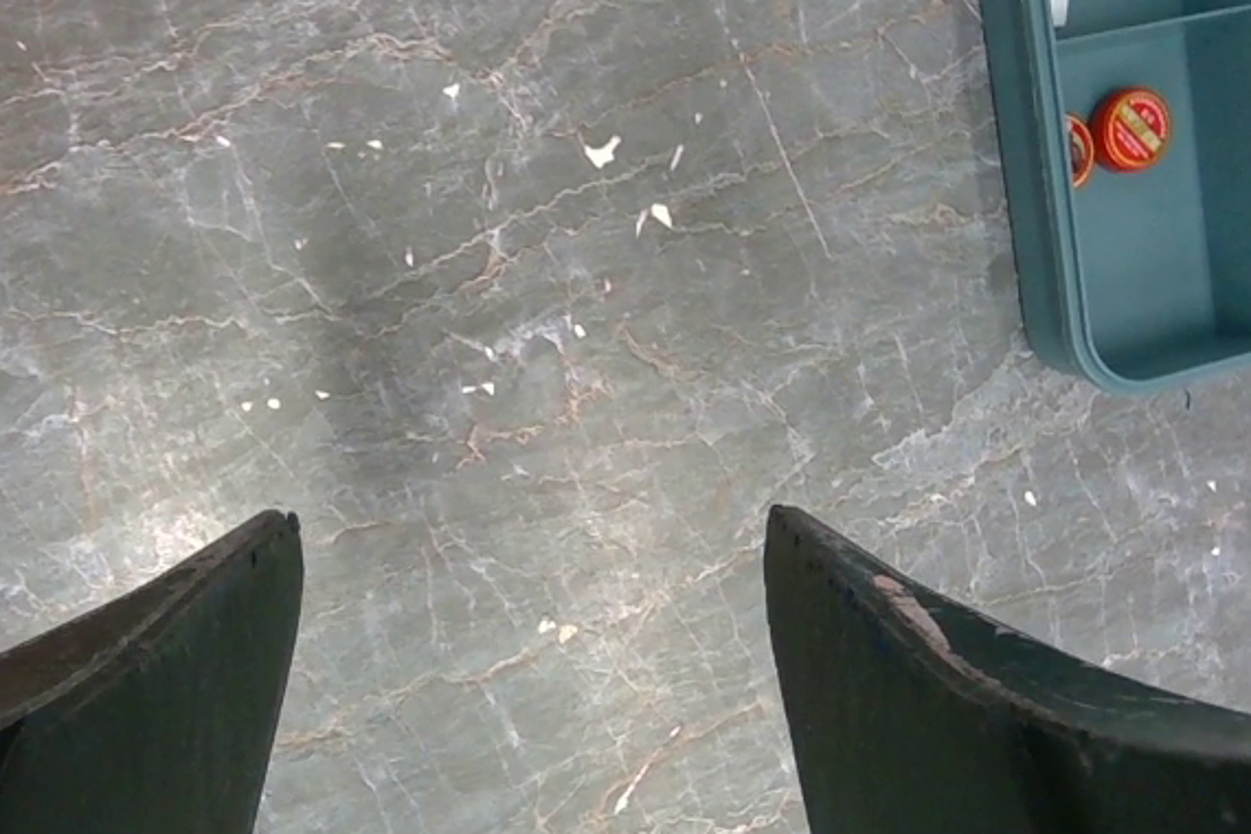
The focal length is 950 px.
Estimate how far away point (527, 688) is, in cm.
28.9
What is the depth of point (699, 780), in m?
0.304
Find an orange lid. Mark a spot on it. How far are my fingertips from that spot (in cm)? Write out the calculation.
Where the fingertips would meet: pixel (529, 532), depth: about 14.9 cm
Orange lid: pixel (1131, 130), depth: about 29.8 cm
Ahead = object depth - fingertip depth = 29.8 - 14.9 = 14.9 cm
Right of the fingertips: about 18.8 cm
Down from the fingertips: about -10.8 cm
Straight-line distance = sqrt(ahead^2 + right^2 + down^2) = sqrt(14.9^2 + 18.8^2 + (-10.8)^2) = 26.3 cm
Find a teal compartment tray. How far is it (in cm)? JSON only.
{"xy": [1157, 295], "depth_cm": 31.5}
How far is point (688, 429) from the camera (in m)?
0.290
